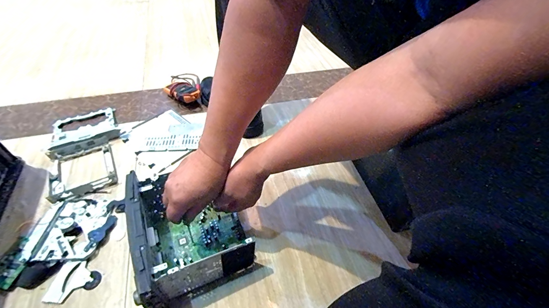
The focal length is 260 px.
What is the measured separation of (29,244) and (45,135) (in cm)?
33.2

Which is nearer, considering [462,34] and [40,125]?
[462,34]

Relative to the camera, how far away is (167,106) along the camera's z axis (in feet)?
2.566

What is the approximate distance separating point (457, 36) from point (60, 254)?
0.641m

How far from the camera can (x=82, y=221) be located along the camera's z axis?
508mm

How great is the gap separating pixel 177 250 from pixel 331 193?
0.345m

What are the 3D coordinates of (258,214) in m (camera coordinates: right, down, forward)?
(-0.034, 0.129, 0.550)

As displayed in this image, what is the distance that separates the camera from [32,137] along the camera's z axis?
0.666m

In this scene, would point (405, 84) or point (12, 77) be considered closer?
point (405, 84)

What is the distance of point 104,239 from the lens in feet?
1.627

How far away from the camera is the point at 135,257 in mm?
361

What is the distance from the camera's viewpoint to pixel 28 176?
595 mm

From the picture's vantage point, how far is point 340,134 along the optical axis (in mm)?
260

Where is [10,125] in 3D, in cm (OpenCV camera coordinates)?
(-71.8, -7.7, 70.4)

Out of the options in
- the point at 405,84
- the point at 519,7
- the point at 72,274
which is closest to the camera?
the point at 519,7

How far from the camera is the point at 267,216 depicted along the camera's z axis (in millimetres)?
551

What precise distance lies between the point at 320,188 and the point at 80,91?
1034 mm

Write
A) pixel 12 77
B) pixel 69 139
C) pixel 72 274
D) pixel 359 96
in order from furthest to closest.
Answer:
pixel 12 77 → pixel 69 139 → pixel 72 274 → pixel 359 96

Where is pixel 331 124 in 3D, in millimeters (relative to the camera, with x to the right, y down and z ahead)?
(58, -31, 266)

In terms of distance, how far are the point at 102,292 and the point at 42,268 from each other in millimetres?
119

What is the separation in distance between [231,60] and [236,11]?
0.180 ft

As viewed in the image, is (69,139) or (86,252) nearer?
(86,252)

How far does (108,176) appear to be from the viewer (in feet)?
1.922
